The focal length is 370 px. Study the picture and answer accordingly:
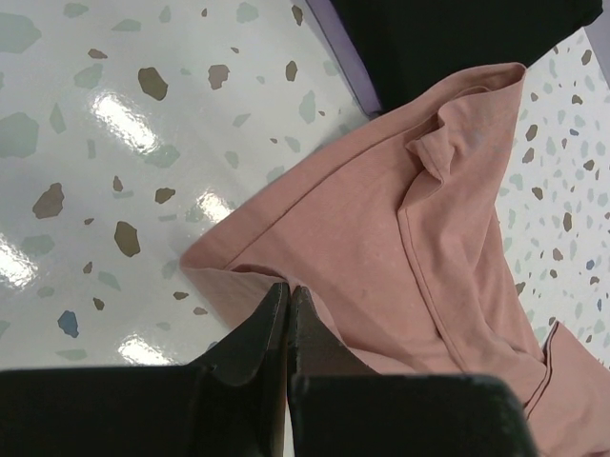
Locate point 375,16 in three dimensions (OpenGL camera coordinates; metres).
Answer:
(0.039, 0.132, -0.225)

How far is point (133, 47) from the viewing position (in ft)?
0.683

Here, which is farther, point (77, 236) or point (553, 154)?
point (553, 154)

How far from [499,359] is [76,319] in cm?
34.4

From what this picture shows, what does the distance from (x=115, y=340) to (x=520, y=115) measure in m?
0.385

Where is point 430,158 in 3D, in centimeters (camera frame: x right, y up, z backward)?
(8.8, 5.4, -27.4)

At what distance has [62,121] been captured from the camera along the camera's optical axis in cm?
19.7

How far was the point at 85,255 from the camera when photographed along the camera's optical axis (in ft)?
0.676

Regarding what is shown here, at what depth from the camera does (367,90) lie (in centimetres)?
26.3

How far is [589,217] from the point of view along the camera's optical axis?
1.360 ft

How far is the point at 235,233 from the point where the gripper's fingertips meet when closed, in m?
0.103

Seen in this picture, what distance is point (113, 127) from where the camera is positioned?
0.207 metres

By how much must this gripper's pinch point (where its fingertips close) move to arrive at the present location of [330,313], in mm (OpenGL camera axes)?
(22, -36, -127)

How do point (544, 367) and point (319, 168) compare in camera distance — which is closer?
point (319, 168)

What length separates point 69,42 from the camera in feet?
0.640

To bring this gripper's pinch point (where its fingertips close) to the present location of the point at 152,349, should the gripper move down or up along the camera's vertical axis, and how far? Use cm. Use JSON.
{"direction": "down", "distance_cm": 4.8}

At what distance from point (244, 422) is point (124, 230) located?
19.3 centimetres

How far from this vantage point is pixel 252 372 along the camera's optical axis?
67 millimetres

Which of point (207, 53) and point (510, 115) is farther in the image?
point (510, 115)

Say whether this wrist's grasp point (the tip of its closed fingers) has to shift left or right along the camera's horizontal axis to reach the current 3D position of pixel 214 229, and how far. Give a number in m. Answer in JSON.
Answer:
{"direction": "left", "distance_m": 0.053}

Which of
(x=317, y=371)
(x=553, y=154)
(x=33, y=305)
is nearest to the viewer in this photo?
(x=317, y=371)

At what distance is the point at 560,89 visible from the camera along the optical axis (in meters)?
0.375

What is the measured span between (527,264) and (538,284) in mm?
29

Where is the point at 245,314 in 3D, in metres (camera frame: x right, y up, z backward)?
(-0.043, -0.054, -0.243)

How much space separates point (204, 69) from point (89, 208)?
0.107 metres

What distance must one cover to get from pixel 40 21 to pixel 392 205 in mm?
240

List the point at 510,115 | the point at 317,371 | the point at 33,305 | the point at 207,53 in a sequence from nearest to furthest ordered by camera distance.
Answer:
the point at 317,371, the point at 33,305, the point at 207,53, the point at 510,115
